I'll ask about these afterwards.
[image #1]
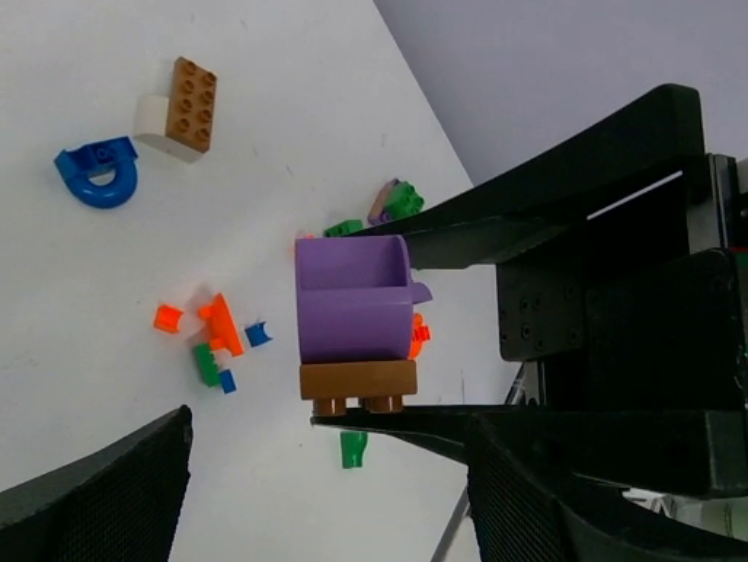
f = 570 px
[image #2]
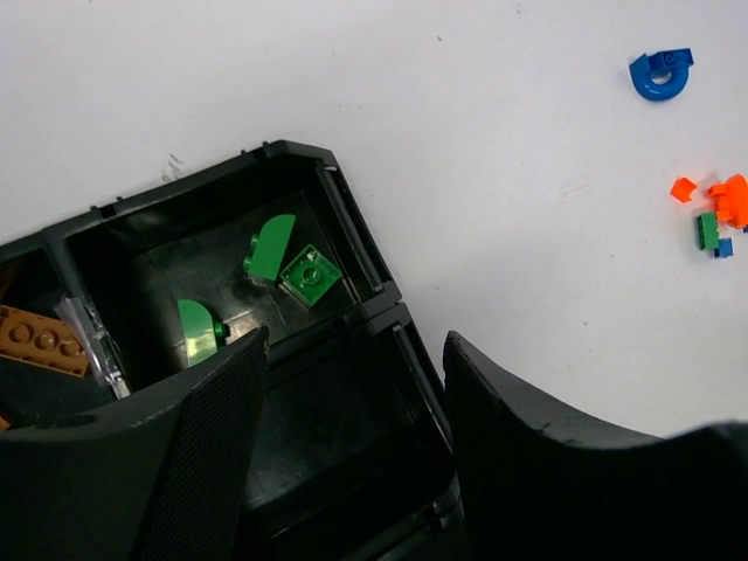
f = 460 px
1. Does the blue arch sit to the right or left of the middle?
Right
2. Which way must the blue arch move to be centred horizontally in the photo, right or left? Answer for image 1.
Right
